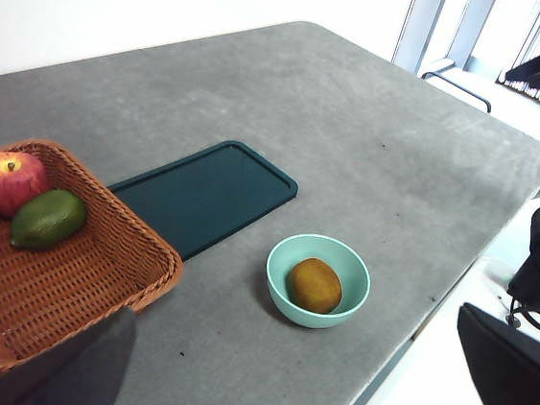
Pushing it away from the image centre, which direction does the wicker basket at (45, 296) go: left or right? left
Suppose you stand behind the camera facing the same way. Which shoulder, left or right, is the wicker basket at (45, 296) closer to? left
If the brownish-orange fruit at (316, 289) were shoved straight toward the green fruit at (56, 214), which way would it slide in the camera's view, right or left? left
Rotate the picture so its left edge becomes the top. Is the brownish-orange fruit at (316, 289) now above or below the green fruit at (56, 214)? below
